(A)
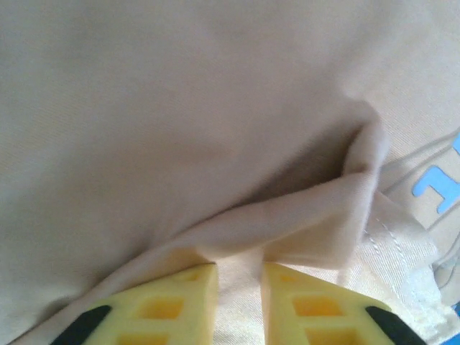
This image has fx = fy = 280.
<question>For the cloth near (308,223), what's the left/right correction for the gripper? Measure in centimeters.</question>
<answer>2.1 cm to the right</answer>
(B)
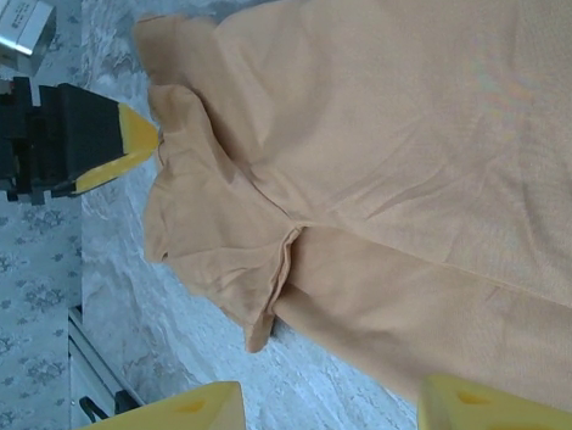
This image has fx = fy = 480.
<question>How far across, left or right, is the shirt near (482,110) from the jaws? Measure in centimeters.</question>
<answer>6.5 cm to the right</answer>
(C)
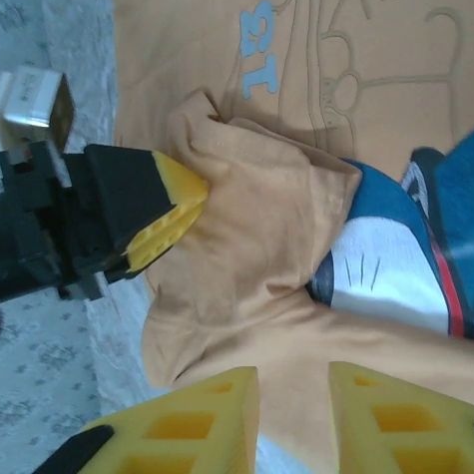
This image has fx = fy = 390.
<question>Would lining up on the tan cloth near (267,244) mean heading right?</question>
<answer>no</answer>
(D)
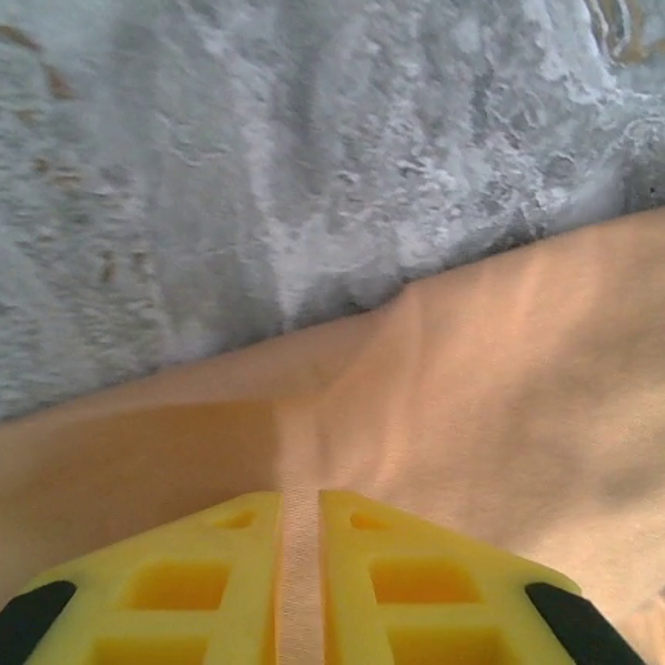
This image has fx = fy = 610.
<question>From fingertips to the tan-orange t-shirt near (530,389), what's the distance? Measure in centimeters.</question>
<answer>approx. 4.6 cm</answer>
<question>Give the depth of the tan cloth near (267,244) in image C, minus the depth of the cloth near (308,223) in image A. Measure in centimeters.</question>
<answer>13.0 cm</answer>
